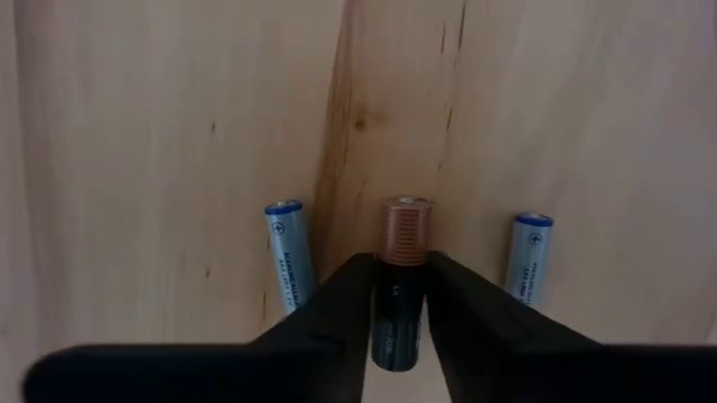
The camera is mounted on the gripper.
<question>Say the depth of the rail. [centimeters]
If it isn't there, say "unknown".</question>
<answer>unknown</answer>
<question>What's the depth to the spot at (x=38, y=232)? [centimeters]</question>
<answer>9.7 cm</answer>
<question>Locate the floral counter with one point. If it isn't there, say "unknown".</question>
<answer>unknown</answer>
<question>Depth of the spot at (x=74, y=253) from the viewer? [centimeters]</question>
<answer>9.9 cm</answer>
